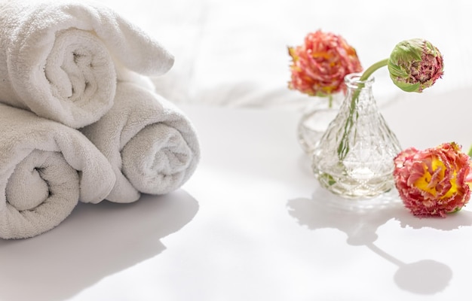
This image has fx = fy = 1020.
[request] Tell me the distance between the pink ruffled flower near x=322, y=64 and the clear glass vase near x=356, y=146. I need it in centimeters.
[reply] 11.0 cm
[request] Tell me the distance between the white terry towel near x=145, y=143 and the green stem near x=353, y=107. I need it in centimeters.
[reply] 19.9 cm
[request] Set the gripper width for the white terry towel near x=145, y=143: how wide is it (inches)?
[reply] 4.3 in
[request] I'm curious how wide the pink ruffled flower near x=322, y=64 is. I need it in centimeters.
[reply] 7.3 cm
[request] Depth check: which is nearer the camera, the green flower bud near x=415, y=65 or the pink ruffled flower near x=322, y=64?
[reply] the green flower bud
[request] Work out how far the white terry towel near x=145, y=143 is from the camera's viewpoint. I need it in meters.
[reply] 0.925 m
